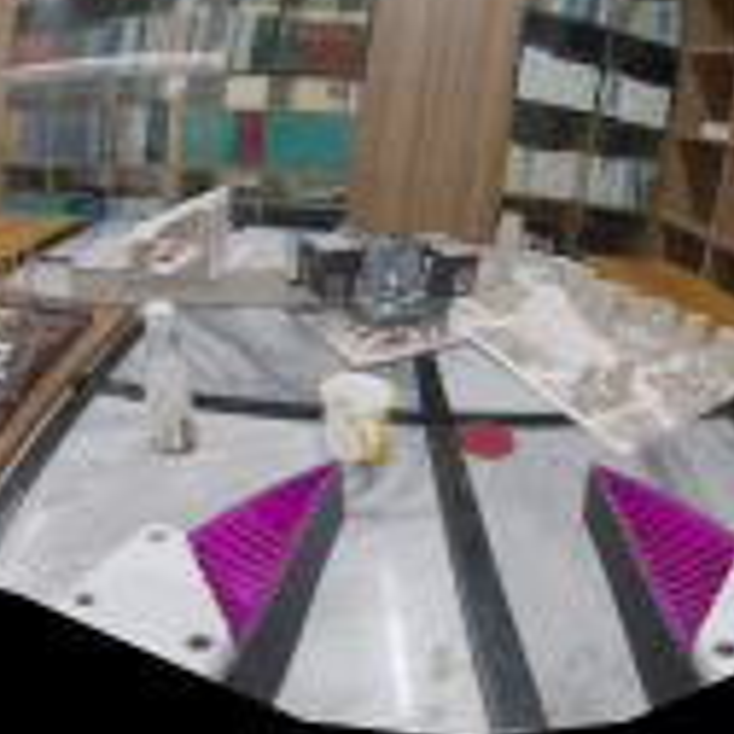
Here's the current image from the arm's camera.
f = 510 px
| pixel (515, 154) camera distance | 233.7cm |
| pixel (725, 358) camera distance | 94.7cm |
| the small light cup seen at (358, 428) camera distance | 66.7cm |
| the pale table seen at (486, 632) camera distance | 45.8cm |
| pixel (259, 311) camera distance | 113.5cm |
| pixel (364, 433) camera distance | 65.3cm |
